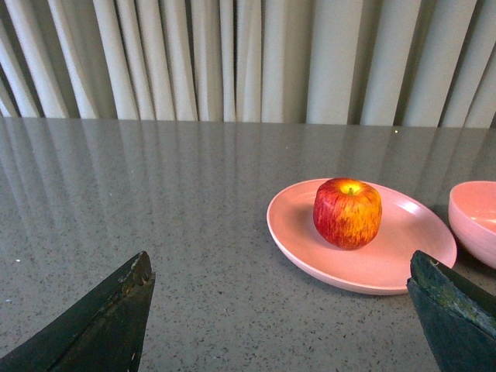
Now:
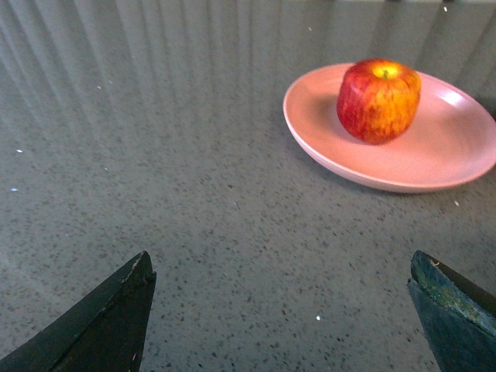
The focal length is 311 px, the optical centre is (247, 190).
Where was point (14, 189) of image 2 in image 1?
[8, 300]
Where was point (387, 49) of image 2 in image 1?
[353, 164]
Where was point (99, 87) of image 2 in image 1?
[100, 199]
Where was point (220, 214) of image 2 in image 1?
[210, 321]
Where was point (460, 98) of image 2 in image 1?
[417, 207]
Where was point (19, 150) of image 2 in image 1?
[18, 260]
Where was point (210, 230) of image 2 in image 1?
[201, 338]
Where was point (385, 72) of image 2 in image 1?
[350, 189]
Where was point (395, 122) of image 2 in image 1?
[363, 230]
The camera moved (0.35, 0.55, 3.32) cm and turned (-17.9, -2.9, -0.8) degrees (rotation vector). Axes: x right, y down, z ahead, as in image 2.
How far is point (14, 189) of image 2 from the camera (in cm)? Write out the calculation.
Same point in image 1: (8, 300)
Lens distortion: small
Without the rotation = (8, 300) rotated by (17.9, 2.9, 0.8) degrees = (43, 194)
Disparity in x = 43 - 14 = 29 px
Pixels from centre = 43 - 247 = -204 px
Depth = (focal length * move right - pixels from centre * move ahead) / disparity = (311 * 0.35 - (-204) * 3.32) / 29 = (108.85 - (-677.28)) / 29 = 786.13 / 29 = 27.1 cm
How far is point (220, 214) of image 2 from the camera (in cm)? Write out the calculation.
Same point in image 1: (210, 321)
Lens distortion: small
Without the rotation = (210, 321) rotated by (17.9, 2.9, 0.8) degrees = (227, 216)
Disparity in x = 227 - 220 = 7 px, too small to triangulate
Depth ~ 24.6 cm
